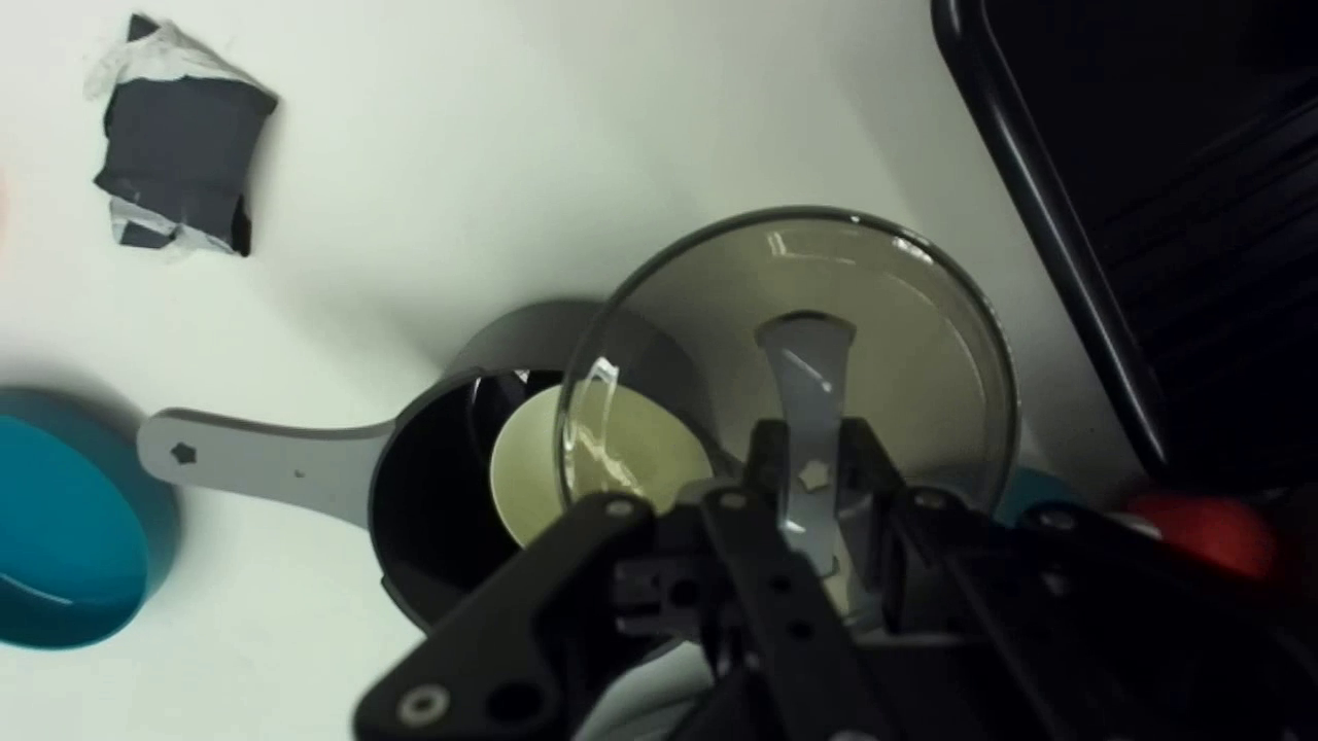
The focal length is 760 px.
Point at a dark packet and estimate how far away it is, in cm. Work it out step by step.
Position in the image: (186, 145)
Edge pixels: (102, 124), (257, 153)
Apparent size = √((257 - 102)² + (153 - 124)²) = 158 px
Actual size ≈ 5.4 cm
Depth = focal length · actual size / apparent size = 760 · 5.4 / 158 = 26.0 cm
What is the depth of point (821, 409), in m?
0.162
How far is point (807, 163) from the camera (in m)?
0.265
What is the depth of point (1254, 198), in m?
0.267
